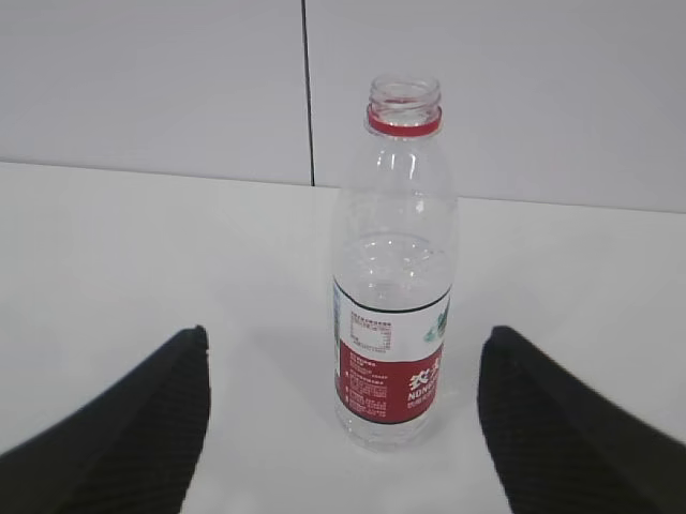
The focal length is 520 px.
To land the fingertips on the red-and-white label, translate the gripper 2.6 centimeters to the right, 8.8 centimeters down and 11.7 centimeters forward.
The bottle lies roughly 11.9 centimeters from the fingertips.
